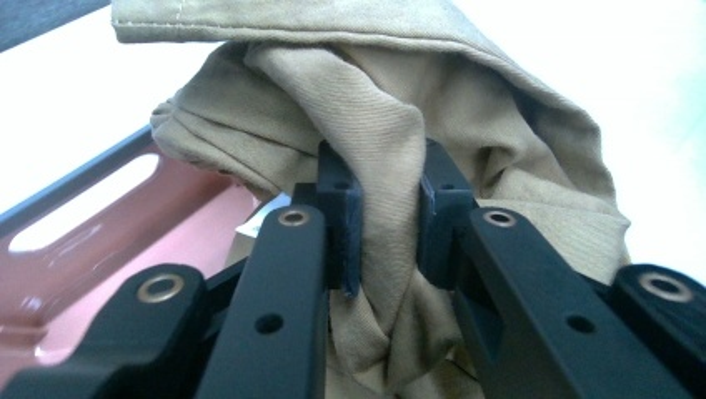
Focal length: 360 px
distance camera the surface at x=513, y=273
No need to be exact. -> approx. 6 centimeters
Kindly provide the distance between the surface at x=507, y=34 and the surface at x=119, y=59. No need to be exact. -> approx. 38 centimeters
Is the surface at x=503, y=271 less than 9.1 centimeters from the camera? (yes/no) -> yes
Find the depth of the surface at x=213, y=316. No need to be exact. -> approx. 7 centimeters
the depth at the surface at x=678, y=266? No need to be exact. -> approx. 30 centimeters
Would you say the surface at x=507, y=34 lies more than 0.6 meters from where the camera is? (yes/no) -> no
